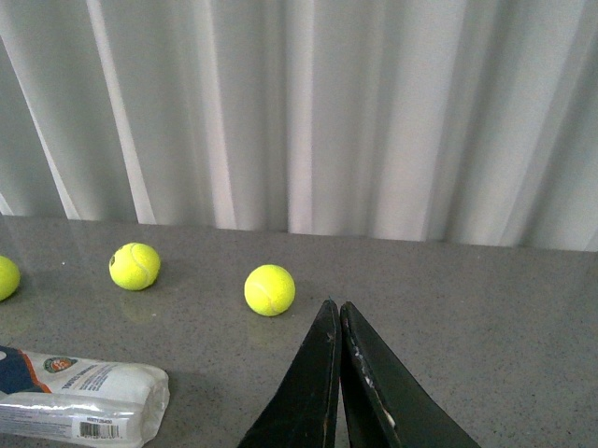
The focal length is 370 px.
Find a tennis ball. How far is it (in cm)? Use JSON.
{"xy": [268, 285], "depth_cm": 48.5}
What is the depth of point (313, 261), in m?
0.631
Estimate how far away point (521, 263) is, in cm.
63.4
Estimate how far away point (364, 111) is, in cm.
61.4
